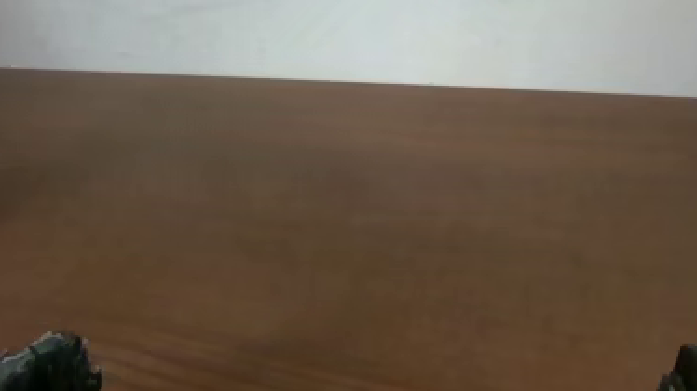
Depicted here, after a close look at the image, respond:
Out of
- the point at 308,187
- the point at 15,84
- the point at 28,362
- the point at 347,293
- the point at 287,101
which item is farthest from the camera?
the point at 15,84

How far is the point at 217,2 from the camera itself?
0.67 metres

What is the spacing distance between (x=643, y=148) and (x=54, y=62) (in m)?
0.71

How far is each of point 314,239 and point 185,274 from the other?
8.8cm

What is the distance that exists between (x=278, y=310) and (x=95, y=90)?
1.549 feet

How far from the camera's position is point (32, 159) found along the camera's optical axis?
0.58 m

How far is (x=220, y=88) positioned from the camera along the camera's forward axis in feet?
2.26

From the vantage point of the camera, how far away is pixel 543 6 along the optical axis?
554 millimetres

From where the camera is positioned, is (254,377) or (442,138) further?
(442,138)

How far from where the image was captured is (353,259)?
0.40 meters

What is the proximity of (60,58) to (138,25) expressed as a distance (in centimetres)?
14.0

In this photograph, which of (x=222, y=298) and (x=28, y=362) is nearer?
(x=28, y=362)

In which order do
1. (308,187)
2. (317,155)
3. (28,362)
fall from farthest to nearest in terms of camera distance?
1. (317,155)
2. (308,187)
3. (28,362)

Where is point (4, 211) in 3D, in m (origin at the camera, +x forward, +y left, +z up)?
(0.504, 0.276, -0.012)

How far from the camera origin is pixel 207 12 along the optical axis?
67.7cm

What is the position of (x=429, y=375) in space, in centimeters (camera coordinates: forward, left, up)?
(31.7, -4.2, -9.2)

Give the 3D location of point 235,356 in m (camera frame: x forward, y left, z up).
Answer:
(0.343, 0.061, -0.087)

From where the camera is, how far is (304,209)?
1.514 feet

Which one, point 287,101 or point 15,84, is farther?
point 15,84

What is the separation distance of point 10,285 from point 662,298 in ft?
1.35

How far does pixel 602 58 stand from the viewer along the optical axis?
0.56m

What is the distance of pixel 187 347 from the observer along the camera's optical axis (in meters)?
0.35

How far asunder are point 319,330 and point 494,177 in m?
0.20
